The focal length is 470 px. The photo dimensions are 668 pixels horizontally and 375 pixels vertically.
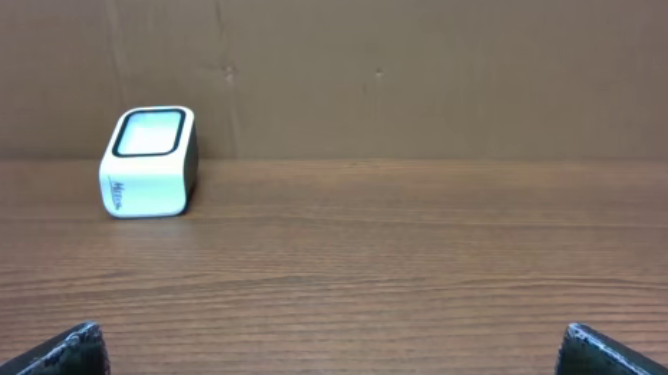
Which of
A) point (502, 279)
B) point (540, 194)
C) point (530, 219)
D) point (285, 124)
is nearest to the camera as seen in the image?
point (502, 279)

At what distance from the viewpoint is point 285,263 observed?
43.1 cm

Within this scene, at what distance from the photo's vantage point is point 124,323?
0.362 meters

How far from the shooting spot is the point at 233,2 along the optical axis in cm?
56.2

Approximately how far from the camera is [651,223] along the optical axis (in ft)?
1.594

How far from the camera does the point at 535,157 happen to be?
25.10 inches

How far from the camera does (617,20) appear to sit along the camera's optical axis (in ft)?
1.812

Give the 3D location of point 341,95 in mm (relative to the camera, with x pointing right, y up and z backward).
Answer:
(9, 121, -610)

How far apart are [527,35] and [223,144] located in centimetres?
42.0

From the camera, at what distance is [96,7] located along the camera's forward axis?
57.3cm

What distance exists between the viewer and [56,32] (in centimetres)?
59.0

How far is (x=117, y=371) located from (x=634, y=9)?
647 millimetres

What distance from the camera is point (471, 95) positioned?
0.602 metres

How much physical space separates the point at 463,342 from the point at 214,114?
440 mm

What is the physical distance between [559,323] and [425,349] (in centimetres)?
10.9

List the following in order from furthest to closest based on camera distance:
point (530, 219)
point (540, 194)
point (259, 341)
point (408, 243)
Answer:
point (540, 194)
point (530, 219)
point (408, 243)
point (259, 341)

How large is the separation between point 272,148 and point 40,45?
1.082ft

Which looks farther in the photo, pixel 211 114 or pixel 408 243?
pixel 211 114

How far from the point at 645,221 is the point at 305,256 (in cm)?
35.8

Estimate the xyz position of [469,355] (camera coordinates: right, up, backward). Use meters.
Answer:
(0.095, -0.118, -0.331)

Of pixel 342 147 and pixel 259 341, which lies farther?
pixel 342 147

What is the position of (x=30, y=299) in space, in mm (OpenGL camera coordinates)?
(-256, -94, -389)

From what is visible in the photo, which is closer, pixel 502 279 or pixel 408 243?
pixel 502 279
